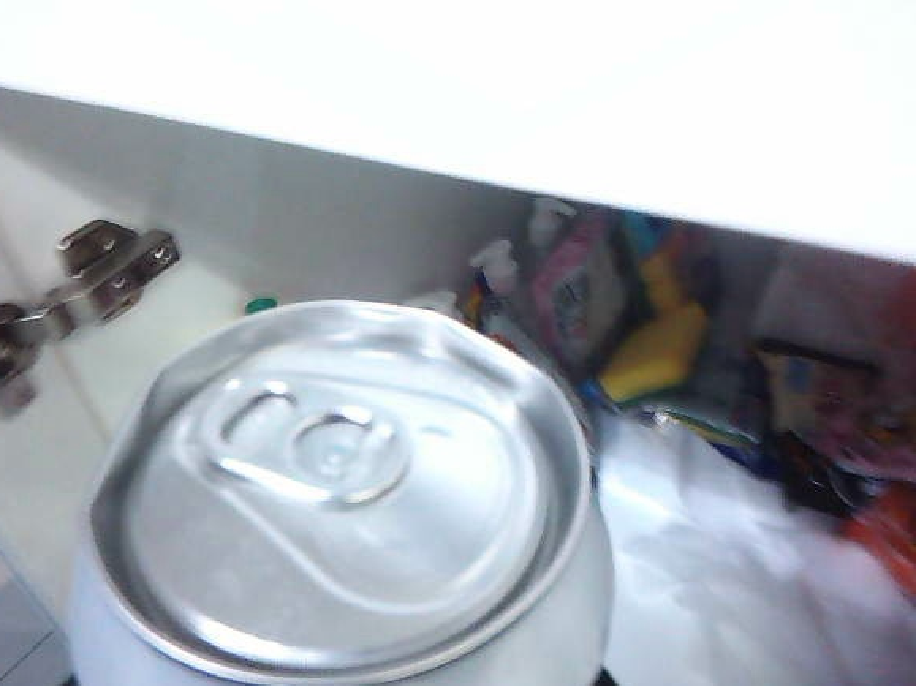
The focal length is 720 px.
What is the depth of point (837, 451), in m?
0.526
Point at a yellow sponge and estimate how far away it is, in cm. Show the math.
Position in the image: (654, 359)
Opposite edges: (601, 384), (704, 333)
Size in pixels = sqrt((704 - 601)^2 + (384 - 333)^2) = 115 px
Actual size ≈ 10.3 cm
Depth = focal length * actual size / size in pixels = 720 * 10.3 / 115 = 64.5 cm
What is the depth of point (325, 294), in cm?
51.4
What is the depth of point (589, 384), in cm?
64.1
